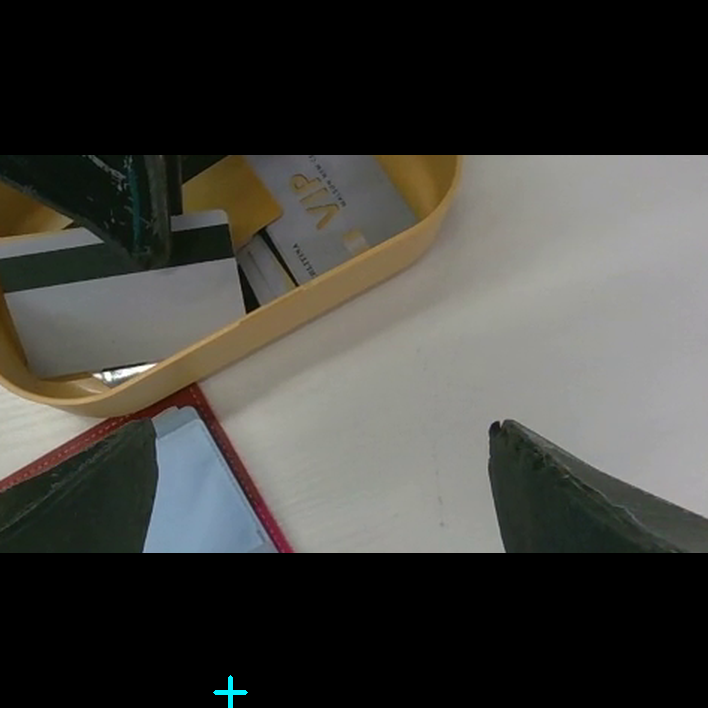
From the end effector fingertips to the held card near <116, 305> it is 0.126 m.
